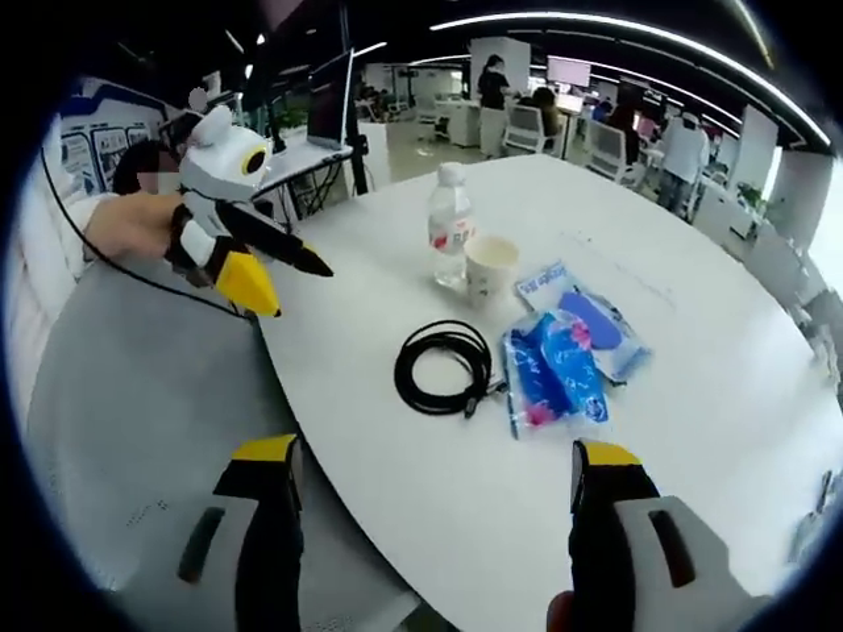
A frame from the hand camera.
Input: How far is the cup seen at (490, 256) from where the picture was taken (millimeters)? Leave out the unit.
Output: 344
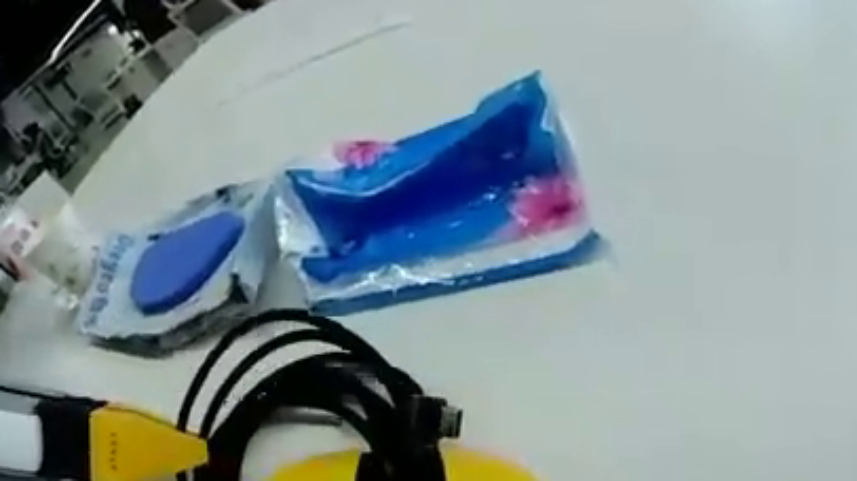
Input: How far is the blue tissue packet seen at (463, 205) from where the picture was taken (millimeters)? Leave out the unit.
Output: 192
